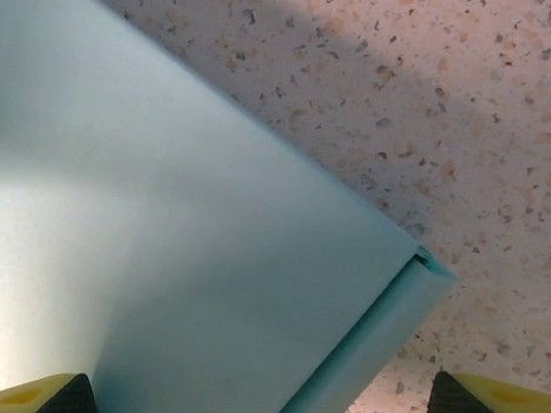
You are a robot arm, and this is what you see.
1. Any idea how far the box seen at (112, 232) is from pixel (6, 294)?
2.8 centimeters
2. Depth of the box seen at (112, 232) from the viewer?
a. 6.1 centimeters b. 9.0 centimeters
b.
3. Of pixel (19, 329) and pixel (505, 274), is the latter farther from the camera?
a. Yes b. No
a.
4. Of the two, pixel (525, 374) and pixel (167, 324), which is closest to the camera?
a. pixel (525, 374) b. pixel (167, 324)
b.
